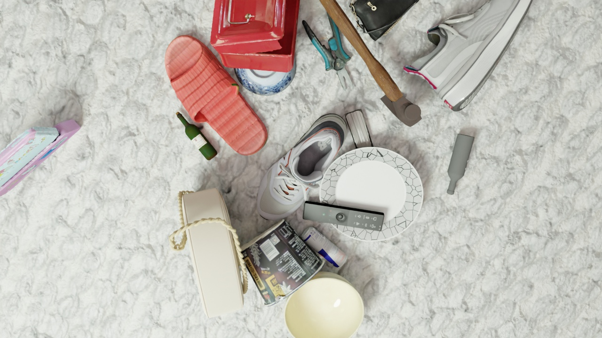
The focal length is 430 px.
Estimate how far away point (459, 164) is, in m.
0.781
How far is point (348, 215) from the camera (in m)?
0.804
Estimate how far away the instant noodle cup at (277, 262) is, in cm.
79.4
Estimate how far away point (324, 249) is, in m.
0.816
